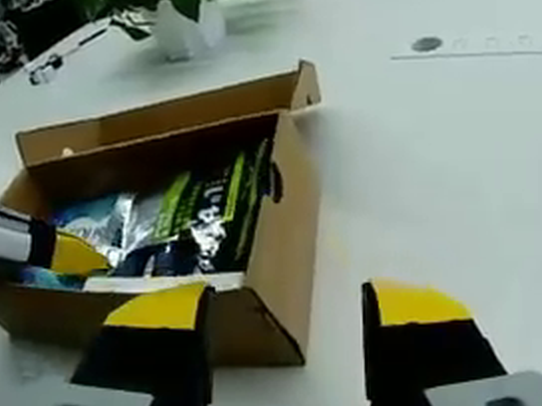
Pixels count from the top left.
Please report the distance between the lens and pixel (417, 42). Measure in mm.
=> 487
I'd like to know how much farther pixel (371, 168) is than pixel (46, 239) from where the camera is. Measure in mm.
=> 80
Pixel (271, 124) is how far from the camera, in mm?
=> 304
From this vantage point, how far off is pixel (427, 239), in mm?
=> 281
What depth does the camera see pixel (196, 136) at, in mm?
=> 325
